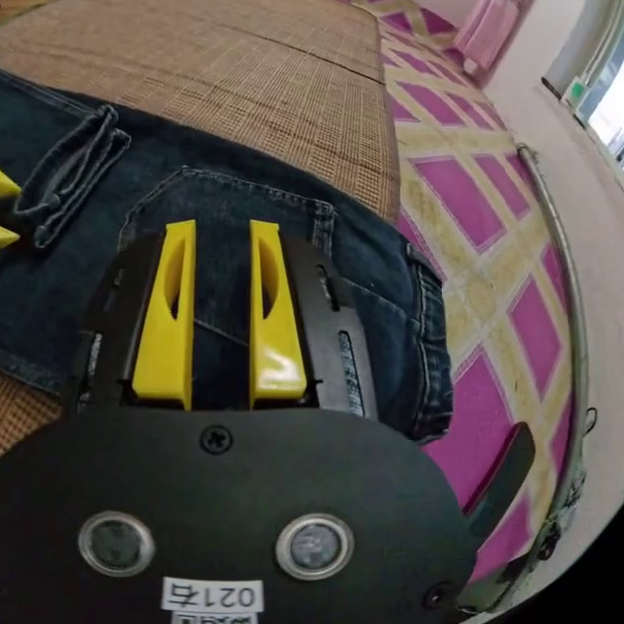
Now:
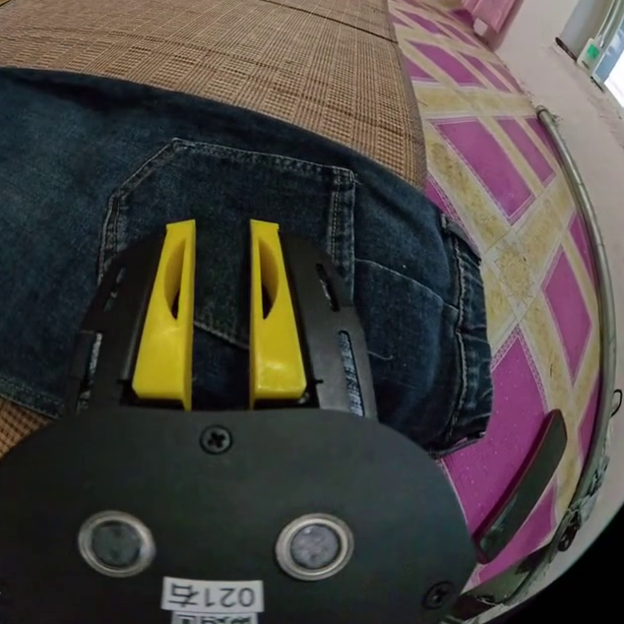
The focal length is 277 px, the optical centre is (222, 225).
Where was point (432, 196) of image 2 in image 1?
[403, 228]
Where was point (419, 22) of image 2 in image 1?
[410, 61]
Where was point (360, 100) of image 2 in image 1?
[345, 141]
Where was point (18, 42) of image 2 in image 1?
[35, 57]
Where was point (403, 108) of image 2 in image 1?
[383, 149]
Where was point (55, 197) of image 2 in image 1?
[77, 209]
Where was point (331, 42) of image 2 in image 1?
[323, 84]
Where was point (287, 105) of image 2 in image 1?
[281, 143]
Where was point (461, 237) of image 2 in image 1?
[424, 264]
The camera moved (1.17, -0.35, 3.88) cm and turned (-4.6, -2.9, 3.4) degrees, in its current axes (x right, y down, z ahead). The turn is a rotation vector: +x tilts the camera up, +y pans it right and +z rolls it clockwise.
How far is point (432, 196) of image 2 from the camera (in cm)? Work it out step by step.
Match in image 1: (403, 228)
Lens distortion: too large to triangulate
Estimated depth ≈ 24.5 cm
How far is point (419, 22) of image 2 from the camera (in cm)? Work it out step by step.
Match in image 1: (410, 61)
Lens distortion: too large to triangulate
Estimated depth ≈ 63.4 cm
